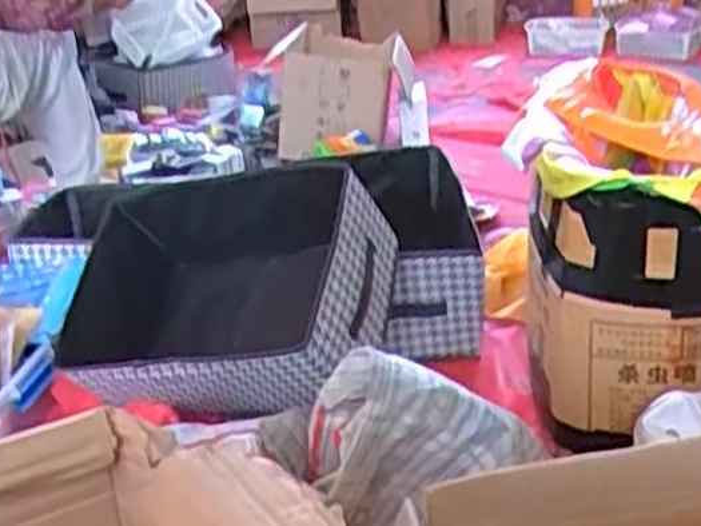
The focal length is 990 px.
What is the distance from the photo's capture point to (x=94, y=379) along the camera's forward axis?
1438 mm

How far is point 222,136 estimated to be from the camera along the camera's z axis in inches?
102.47

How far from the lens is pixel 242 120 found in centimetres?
254.4

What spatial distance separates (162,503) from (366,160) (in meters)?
1.212

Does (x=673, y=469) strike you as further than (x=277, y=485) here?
Yes

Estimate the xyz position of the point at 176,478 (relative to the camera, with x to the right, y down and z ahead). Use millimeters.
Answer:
(-119, 147, 682)

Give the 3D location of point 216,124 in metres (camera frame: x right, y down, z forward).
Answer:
(-0.351, -0.364, 2.618)

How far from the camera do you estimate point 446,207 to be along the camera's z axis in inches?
75.62

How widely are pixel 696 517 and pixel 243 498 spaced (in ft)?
1.284

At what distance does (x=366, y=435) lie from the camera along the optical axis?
1070 millimetres

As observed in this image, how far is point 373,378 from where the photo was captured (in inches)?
42.03

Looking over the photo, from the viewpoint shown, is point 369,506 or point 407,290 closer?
point 369,506

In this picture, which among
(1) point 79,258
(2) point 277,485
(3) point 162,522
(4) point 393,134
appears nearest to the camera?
(2) point 277,485

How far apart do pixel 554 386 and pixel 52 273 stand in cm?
97.9

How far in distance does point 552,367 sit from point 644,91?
1.509 ft

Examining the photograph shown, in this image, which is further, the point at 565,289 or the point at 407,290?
the point at 407,290

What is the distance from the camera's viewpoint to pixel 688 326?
118.4cm

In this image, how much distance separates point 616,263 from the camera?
1.166m

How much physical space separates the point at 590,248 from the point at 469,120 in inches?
63.77

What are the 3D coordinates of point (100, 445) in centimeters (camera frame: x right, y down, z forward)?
(-17.3, 12.6, 69.2)

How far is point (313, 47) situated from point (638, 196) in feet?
4.595

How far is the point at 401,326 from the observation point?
1.584 m

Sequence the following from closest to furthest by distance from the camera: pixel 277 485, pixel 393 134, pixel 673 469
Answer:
1. pixel 277 485
2. pixel 673 469
3. pixel 393 134
